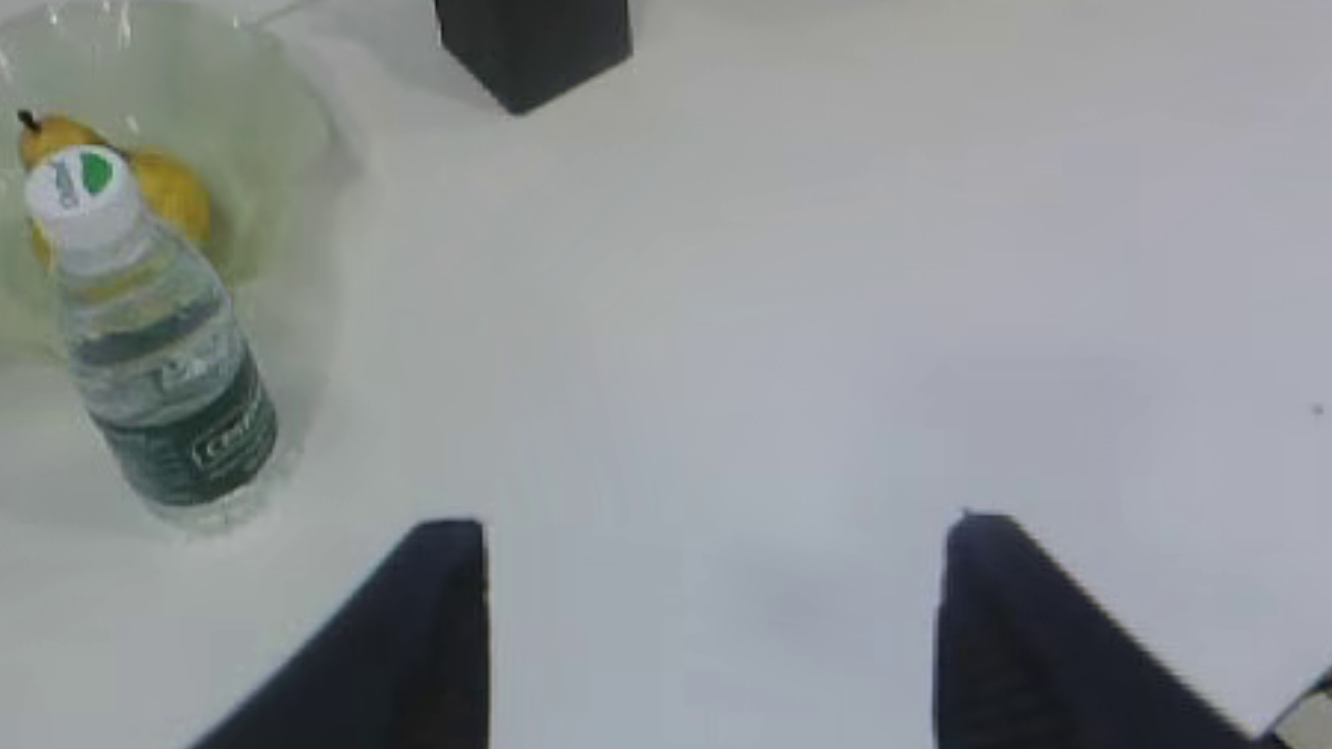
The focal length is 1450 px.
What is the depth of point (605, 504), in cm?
58.3
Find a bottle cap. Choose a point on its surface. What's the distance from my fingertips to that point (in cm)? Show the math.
Where the fingertips would meet: at (713, 623), depth ≈ 12.0 cm
Bottle cap: at (81, 190), depth ≈ 45.8 cm
Ahead = object depth - fingertip depth = 45.8 - 12.0 = 33.8 cm
Right of the fingertips ≈ -19.2 cm
Down from the fingertips ≈ -4.7 cm
Distance = sqrt(ahead^2 + right^2 + down^2) = sqrt(33.8^2 + (-19.2)^2 + (-4.7)^2) = 39.2 cm
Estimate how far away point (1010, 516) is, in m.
0.576
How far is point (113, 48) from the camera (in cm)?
71.2
